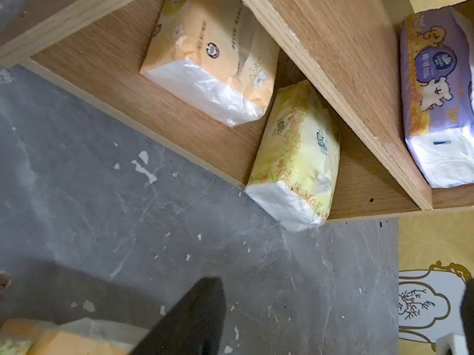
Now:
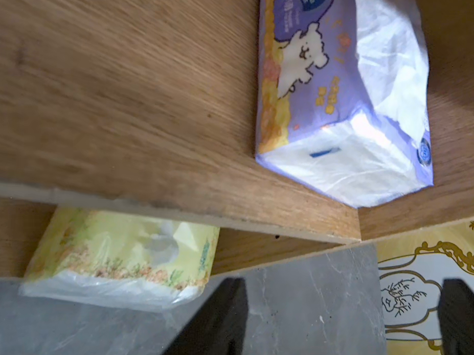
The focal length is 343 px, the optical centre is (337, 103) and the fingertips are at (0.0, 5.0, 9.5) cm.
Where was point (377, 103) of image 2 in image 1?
out of view
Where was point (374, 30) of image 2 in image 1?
out of view
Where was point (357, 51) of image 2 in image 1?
[471, 96]
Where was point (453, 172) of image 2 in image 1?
out of view
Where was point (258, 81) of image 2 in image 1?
[404, 100]
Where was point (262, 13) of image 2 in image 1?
[405, 64]
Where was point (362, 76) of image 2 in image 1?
[473, 108]
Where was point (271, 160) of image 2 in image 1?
[413, 141]
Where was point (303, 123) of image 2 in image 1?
[438, 125]
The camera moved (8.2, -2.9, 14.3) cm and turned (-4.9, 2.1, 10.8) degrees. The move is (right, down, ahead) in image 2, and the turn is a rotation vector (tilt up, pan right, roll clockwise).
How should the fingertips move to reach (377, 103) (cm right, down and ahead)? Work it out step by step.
Same point in image 1: out of view, so can't triangulate
Estimated depth: about 12.7 cm
Right of the camera = (x - centre x) * depth / focal length = (377 - 337) * 12.7 / 343 = 1.5 cm
Down from the camera = (y - centre y) * depth / focal length = (103 - 103) * 12.7 / 343 = 0.0 cm
From the fingertips = (right, down, depth) - fingertips = (1.5, 0.0, 12.7) - (0.0, 5.0, 9.5) = (1.5, -5.0, 3.2) cm
Is that point where the fingertips would close? no
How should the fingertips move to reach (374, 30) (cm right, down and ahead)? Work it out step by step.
Same point in image 1: out of view, so can't triangulate
Estimated depth: about 13.5 cm
Right of the camera: about 1.5 cm
Down from the camera: about -2.7 cm
From the fingertips = (right, down, depth) - fingertips = (1.5, -2.7, 13.5) - (0.0, 5.0, 9.5) = (1.5, -7.7, 4.0) cm
Is that point where the fingertips would close? no
